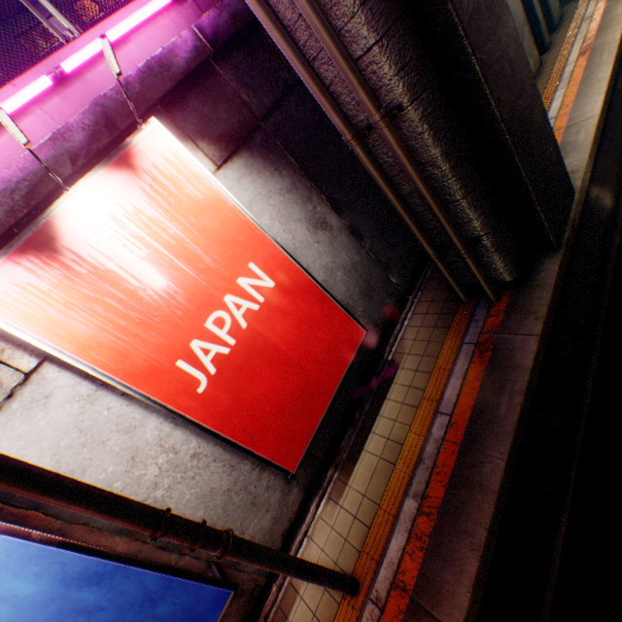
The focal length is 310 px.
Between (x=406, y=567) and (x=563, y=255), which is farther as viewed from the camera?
(x=563, y=255)

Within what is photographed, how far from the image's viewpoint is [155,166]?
3654mm

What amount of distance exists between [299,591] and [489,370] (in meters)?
4.64

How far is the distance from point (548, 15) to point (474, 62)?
11437mm

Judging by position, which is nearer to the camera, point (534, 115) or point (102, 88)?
point (102, 88)

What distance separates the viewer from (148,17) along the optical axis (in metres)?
4.53

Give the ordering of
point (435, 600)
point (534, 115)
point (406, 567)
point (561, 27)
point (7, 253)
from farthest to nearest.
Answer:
point (561, 27), point (534, 115), point (406, 567), point (435, 600), point (7, 253)

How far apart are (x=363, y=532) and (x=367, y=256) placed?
495cm

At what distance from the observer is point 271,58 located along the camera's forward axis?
17.4 feet

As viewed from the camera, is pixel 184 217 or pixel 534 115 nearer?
pixel 184 217

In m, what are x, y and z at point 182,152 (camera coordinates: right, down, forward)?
(-1.59, -1.96, 3.83)

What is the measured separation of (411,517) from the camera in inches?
177

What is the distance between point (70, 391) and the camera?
3707 millimetres

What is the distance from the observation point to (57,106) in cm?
392

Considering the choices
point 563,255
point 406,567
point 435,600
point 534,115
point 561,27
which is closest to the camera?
point 435,600

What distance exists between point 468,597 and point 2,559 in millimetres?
4843

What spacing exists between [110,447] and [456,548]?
456 cm

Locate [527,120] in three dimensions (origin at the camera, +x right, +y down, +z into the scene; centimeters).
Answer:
(337, -296, 484)

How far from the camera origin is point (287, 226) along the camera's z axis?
548 cm

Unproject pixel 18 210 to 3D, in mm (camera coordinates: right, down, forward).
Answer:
(-3112, -1072, 3314)

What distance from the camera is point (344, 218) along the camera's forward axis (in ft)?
20.5

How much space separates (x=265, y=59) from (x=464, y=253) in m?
4.64

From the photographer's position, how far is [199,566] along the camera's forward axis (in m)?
4.55
